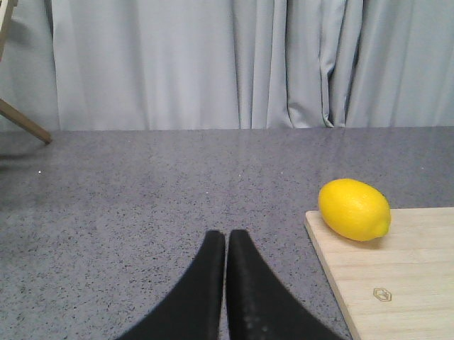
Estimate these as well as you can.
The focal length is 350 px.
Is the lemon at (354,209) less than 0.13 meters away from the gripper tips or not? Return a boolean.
false
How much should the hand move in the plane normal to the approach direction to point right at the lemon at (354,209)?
0.144 meters right, then 0.120 meters down
